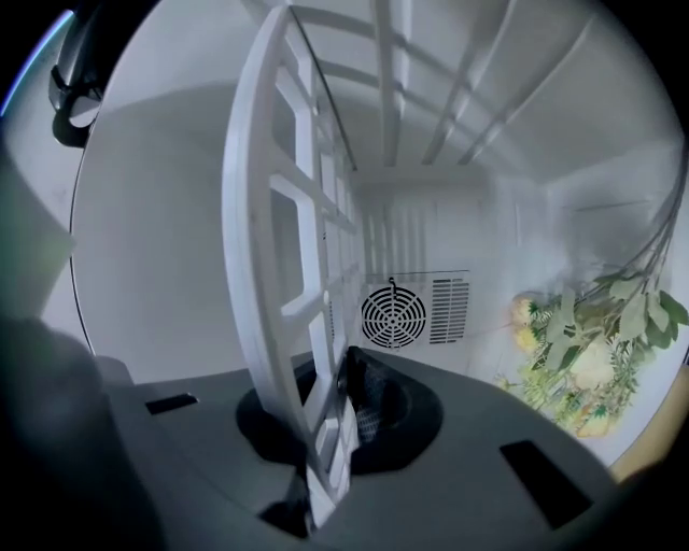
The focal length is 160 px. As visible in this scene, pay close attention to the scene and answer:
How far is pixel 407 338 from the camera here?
198mm

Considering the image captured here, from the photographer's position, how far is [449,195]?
0.16m

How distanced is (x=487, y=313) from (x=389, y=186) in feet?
0.69

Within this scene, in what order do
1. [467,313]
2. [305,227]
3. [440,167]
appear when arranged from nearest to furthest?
[305,227] → [440,167] → [467,313]

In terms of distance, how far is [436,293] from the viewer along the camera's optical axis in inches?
7.18

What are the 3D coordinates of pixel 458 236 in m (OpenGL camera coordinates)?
(0.134, 0.043, -0.169)

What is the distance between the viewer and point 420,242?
17.8 cm

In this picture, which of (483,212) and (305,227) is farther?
(483,212)

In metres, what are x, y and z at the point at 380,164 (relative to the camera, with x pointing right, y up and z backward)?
(0.036, 0.110, -0.146)

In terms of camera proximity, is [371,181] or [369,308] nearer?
[371,181]

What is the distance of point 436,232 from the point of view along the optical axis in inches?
6.81

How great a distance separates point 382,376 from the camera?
70 millimetres

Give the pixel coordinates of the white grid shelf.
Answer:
(281, 255)

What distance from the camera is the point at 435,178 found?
15.5cm

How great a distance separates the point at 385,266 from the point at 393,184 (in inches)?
3.77

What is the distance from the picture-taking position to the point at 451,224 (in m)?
0.17

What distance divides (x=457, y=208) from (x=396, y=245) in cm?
8.8

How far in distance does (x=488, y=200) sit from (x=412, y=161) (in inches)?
4.46

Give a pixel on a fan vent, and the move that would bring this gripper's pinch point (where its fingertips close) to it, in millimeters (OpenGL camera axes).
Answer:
[393, 313], offset (67, 1, -88)
